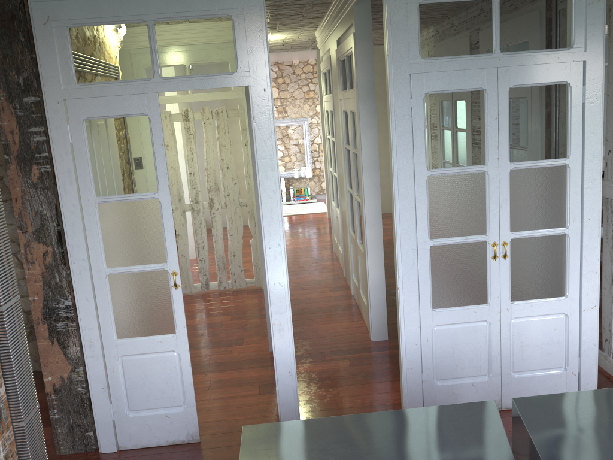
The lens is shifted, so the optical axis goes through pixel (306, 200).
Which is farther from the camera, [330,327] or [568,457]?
[330,327]

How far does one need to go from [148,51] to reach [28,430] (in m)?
1.99

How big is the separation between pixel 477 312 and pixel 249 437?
171 cm

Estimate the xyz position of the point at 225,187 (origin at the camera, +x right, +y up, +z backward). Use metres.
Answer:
(-0.91, 0.14, -5.96)

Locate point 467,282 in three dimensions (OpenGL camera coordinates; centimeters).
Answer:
(101, -51, -330)

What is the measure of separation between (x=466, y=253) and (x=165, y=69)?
2.09 m

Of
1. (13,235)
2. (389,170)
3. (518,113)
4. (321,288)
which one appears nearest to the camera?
(518,113)

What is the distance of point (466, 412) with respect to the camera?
92.2 inches

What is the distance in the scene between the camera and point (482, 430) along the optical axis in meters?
2.21

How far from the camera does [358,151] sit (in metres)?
4.43

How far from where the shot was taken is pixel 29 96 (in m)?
2.96

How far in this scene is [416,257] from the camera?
3262 mm

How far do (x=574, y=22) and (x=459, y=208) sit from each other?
1.25 metres

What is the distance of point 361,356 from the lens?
434cm

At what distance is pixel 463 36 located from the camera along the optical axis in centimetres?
305

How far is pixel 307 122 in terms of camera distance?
447 inches

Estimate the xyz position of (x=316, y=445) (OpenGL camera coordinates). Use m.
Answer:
(0.04, -1.02, -2.20)

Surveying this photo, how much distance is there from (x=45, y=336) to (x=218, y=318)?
7.58ft

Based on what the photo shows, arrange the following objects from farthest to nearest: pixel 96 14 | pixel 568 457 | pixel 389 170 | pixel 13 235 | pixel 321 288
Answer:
pixel 389 170
pixel 321 288
pixel 13 235
pixel 96 14
pixel 568 457

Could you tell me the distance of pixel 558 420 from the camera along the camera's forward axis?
2238 millimetres

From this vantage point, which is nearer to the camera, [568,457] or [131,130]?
[568,457]

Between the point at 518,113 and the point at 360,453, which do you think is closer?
the point at 360,453

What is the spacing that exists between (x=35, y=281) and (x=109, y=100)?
45.8 inches
